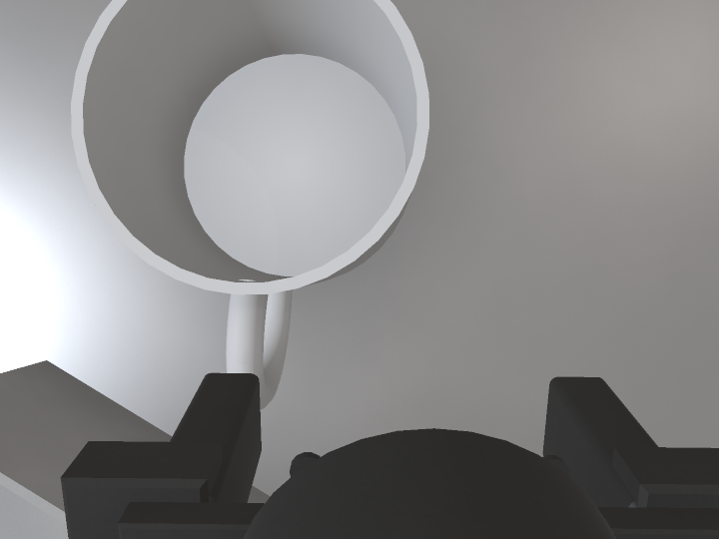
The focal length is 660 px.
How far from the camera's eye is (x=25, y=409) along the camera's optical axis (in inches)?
8.17

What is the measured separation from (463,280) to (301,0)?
114 millimetres

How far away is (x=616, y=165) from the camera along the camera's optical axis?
0.243 metres

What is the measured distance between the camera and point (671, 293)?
0.796 ft

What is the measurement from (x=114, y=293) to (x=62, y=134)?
0.064 meters

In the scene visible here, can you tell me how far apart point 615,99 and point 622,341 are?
90mm

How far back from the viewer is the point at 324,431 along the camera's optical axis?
0.248 m

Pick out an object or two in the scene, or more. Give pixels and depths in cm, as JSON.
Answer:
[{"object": "mug", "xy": [251, 147], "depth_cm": 24.4}]

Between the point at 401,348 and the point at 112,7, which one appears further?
the point at 401,348

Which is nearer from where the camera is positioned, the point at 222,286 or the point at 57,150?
the point at 222,286

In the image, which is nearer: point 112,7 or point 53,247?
point 112,7

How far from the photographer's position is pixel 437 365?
0.807 feet

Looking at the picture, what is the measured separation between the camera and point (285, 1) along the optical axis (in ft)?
0.637

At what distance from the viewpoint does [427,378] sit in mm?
246

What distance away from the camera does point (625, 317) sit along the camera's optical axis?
0.798 ft

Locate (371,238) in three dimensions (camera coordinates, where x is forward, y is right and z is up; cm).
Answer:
(16.0, 0.3, 0.8)

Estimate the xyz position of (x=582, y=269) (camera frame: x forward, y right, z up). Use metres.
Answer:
(0.244, 0.083, 0.000)

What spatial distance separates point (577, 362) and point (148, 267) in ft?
0.542
